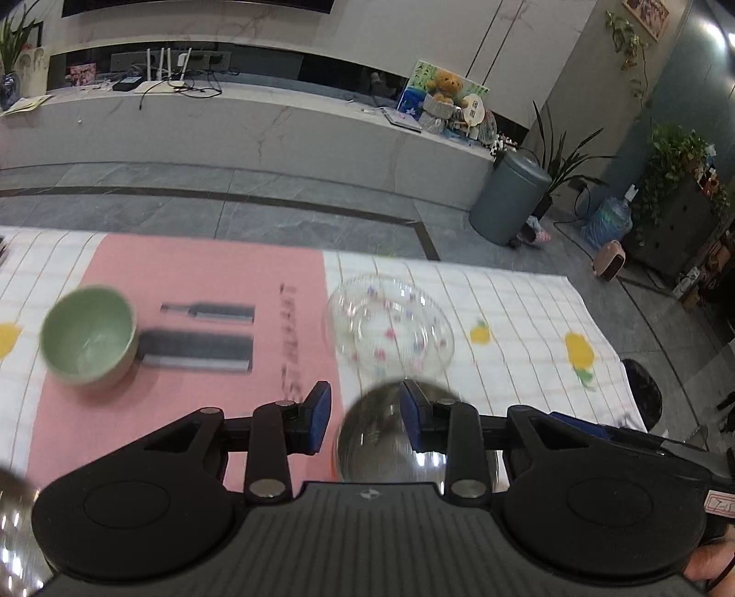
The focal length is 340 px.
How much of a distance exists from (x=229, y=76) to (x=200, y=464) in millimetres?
1591

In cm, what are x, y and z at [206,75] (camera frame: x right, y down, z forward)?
(-68.0, -97.0, 106.7)

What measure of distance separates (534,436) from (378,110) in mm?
1570

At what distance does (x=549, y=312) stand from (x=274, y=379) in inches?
17.76

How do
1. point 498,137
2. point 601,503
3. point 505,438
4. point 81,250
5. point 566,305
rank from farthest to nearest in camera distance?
point 498,137 → point 566,305 → point 81,250 → point 505,438 → point 601,503

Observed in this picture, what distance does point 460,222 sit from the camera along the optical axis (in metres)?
1.511

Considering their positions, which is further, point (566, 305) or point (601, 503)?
point (566, 305)

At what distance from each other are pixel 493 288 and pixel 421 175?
1.070m

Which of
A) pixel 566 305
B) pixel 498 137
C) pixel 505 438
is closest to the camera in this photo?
pixel 505 438

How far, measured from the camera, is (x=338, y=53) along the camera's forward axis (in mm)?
1165

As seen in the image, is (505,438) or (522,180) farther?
(522,180)

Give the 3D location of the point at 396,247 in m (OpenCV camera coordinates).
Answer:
(0.099, -0.213, 1.216)

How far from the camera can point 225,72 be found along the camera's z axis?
111.2cm

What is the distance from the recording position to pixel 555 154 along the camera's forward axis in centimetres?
154.8

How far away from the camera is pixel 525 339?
1.489 ft

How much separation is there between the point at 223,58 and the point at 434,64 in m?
0.928

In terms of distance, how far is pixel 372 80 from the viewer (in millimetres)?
1322

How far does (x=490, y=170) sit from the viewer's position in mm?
1446

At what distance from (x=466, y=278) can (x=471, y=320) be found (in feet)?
0.289

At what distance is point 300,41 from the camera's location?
42.92 inches

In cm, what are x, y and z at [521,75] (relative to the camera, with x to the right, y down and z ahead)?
(75.9, -115.6, 129.5)

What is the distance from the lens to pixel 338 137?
1.233 metres

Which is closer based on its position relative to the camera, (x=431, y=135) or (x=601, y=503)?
(x=601, y=503)
